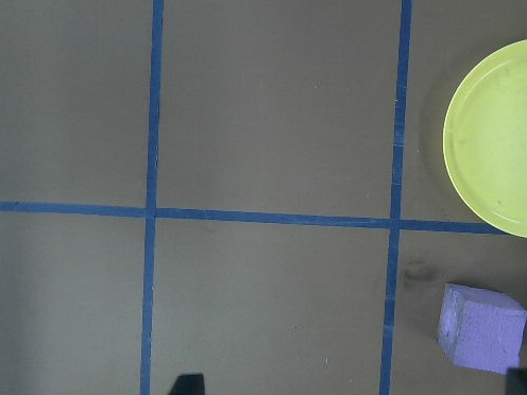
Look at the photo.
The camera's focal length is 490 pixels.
How much jaw opening does the purple block seen at (483, 321) require? In m, please. Tell me briefly. Just about 0.077 meters.
